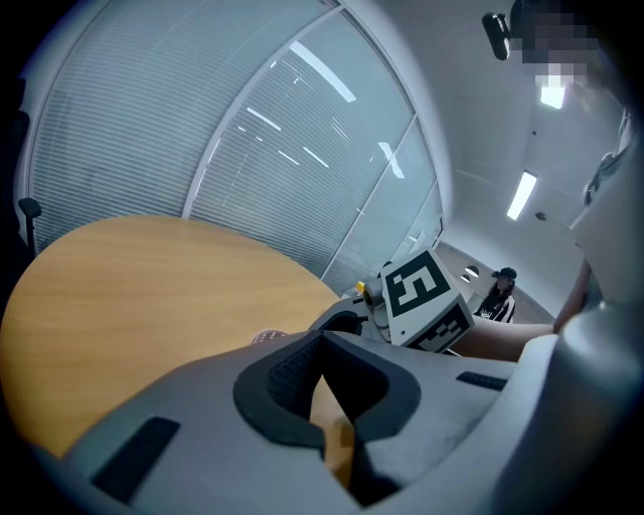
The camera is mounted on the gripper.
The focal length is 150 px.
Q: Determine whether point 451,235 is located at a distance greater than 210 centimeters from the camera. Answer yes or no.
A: yes
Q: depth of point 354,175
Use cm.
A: 101.5 centimeters, roughly.
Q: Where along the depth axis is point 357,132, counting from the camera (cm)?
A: The depth is 83.9 centimeters.
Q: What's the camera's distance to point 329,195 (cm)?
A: Estimated at 99.5 centimeters.
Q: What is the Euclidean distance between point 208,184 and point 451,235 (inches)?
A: Best guess: 173.5 inches.
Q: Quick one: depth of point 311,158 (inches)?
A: Point 311,158 sits about 31.3 inches away.
